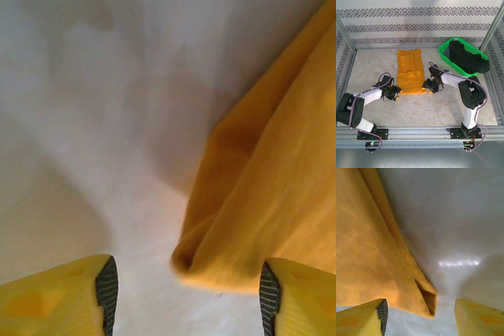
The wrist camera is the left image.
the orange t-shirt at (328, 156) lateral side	Right.
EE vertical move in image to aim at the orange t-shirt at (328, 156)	Up.
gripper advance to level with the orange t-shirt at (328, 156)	4 cm.
